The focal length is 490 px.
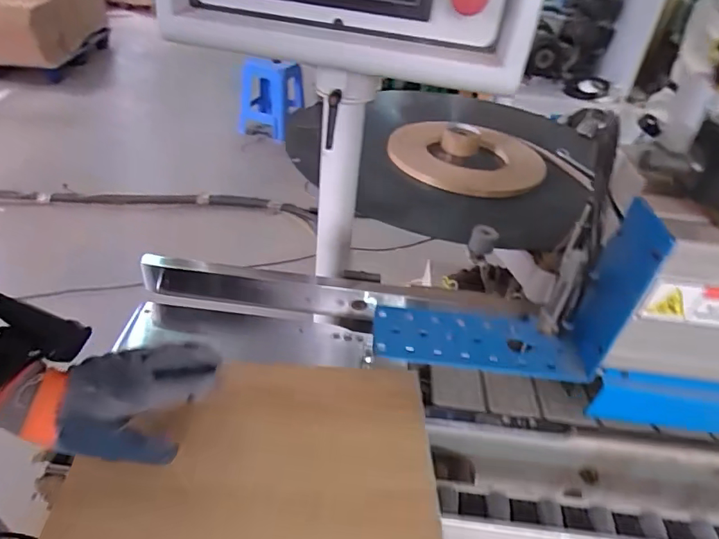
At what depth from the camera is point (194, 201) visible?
2214 millimetres

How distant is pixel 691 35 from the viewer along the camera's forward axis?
1071mm

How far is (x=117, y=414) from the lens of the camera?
40.7 cm

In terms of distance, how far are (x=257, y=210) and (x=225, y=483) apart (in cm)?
187.8

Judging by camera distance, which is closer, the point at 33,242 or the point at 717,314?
the point at 717,314

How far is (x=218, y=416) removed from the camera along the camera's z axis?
1.559 ft

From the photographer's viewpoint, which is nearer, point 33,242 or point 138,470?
point 138,470

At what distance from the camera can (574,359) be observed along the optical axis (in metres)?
0.514

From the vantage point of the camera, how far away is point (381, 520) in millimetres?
424

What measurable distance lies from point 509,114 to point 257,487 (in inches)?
50.29

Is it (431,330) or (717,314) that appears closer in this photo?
(717,314)

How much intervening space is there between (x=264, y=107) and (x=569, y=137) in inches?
72.80

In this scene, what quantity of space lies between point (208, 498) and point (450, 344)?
0.913 feet

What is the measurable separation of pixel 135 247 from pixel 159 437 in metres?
1.893

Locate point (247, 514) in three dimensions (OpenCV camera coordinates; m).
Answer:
(-0.095, 0.208, 0.414)

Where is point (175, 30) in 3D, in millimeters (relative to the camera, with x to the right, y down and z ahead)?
(-227, -295, 602)

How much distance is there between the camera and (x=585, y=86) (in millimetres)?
2451

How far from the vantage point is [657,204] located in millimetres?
457

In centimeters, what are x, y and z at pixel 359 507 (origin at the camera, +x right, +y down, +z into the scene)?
(0.0, 21.0, 43.1)

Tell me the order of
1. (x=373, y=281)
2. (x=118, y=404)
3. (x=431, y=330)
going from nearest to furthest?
1. (x=118, y=404)
2. (x=431, y=330)
3. (x=373, y=281)

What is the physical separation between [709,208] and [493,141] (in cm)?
73.9

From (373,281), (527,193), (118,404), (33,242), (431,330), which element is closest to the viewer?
(118,404)

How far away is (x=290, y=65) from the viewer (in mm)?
2570
